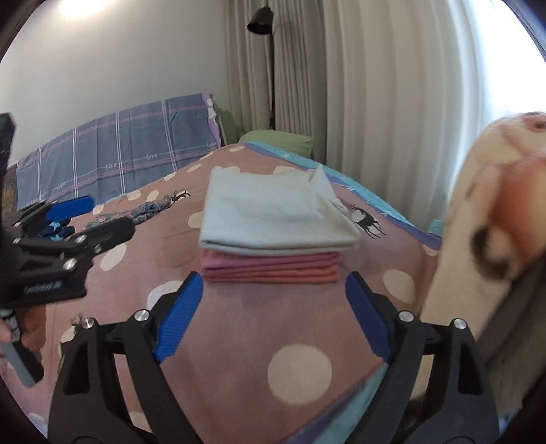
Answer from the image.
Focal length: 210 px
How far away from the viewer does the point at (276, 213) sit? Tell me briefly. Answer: Roughly 283 mm.
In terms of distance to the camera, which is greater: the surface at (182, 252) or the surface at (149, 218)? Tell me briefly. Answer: Farther: the surface at (149, 218)
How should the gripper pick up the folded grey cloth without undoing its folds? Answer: Slide one finger under the whole folded stack, close gently on it, and lift it slowly while keeping it level.
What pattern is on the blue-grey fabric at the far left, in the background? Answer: plaid
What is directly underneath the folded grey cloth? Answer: folded pink cloth
